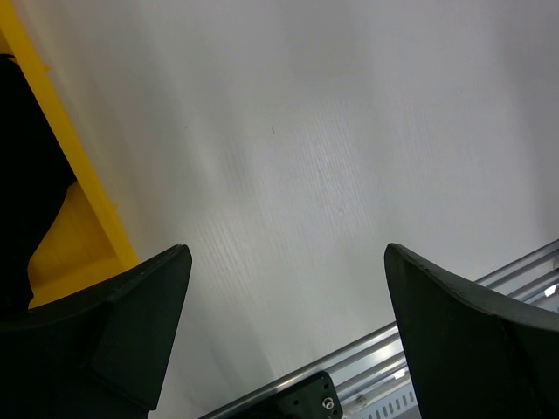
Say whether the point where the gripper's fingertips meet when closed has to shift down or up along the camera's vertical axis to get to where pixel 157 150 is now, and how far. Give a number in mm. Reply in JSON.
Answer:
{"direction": "up", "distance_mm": 75}

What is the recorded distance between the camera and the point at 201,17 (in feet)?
1.031

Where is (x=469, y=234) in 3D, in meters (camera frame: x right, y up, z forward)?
(0.246, -0.032, 0.449)

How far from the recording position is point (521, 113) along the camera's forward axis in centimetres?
44.1

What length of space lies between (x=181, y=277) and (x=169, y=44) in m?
0.256

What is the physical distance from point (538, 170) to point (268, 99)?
1.284 feet

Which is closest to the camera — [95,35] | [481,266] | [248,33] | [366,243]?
[95,35]

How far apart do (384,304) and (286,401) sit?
16.6cm

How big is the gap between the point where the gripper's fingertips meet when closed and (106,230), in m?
0.178

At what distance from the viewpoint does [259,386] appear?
395 mm

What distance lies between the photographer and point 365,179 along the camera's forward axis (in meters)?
0.391

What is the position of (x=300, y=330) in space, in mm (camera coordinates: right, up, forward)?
(19, -141, 398)

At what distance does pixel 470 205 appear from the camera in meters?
0.441

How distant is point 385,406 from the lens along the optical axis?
1.478ft

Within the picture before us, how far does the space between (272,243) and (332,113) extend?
154 mm

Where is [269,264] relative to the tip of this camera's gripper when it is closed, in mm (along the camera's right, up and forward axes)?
(-17, -40, 224)

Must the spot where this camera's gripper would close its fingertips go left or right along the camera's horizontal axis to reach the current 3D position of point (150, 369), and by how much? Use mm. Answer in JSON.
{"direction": "left", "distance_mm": 44}

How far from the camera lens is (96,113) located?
0.302 m

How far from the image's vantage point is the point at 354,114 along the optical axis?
374 mm

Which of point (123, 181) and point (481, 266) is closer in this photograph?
point (123, 181)

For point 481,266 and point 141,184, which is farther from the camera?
point 481,266

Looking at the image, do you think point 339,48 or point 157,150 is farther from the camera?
point 339,48

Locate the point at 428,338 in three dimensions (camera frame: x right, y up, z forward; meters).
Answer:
(0.044, -0.039, 0.104)

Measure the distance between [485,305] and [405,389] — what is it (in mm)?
450

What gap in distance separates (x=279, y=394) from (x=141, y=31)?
0.408 m

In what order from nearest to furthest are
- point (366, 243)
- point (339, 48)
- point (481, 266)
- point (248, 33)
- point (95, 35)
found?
1. point (95, 35)
2. point (248, 33)
3. point (339, 48)
4. point (366, 243)
5. point (481, 266)

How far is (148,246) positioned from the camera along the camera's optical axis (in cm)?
33.4
